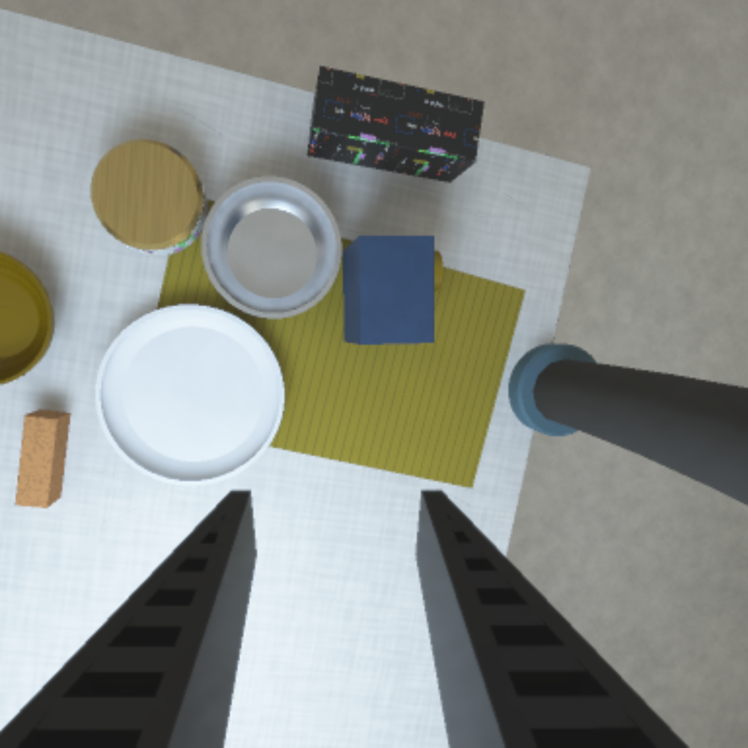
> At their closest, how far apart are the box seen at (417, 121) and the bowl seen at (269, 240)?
3.5 centimetres
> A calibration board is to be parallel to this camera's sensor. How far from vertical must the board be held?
76 deg
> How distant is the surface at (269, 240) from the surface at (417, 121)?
15.3 centimetres
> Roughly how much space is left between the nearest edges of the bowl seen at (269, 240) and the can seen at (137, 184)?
0.6 centimetres
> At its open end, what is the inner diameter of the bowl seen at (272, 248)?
10.5 centimetres
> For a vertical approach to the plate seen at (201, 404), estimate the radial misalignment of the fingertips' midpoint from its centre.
8.2 centimetres
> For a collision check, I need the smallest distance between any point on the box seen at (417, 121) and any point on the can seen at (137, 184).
9.4 centimetres
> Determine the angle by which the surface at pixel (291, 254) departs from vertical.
90 deg
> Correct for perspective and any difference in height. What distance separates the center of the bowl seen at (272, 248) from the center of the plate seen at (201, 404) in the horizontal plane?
14.2 centimetres
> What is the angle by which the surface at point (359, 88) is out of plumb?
90 deg
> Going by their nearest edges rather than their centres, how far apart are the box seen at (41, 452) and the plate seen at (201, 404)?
2.7 centimetres
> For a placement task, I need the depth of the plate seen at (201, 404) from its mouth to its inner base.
1.2 centimetres
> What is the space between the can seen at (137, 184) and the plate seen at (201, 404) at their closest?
4.4 centimetres
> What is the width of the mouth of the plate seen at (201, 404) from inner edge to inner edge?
14.9 centimetres
